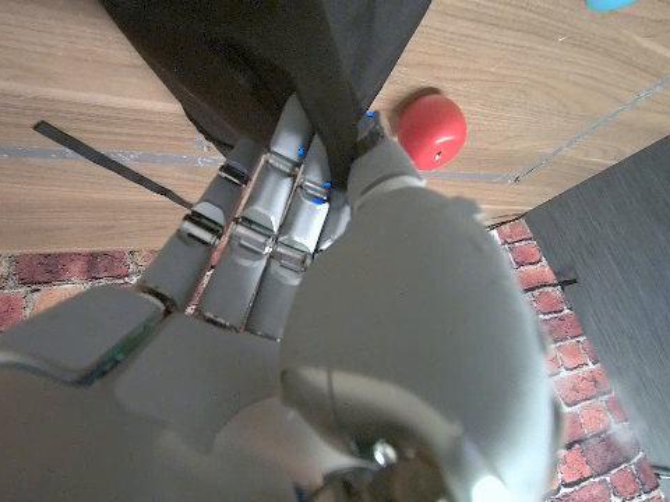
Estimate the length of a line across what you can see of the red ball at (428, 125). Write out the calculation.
Real size ≈ 7.5 cm
Edge pixels: (412, 102), (451, 156)
Size in pixels = sqrt((451 - 412)^2 + (156 - 102)^2) = 67 px
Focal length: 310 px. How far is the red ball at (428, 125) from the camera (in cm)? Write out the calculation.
Distance from the camera = focal length * real size / size in pixels = 310 * 7.5 / 67 = 34.7 cm
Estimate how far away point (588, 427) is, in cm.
76.2
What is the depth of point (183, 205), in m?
0.477
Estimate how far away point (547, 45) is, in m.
0.340
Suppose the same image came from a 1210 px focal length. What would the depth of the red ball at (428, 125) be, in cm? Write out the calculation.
Distance from the camera = focal length * real size / size in pixels = 1210 * 7.5 / 67 = 135.4 cm
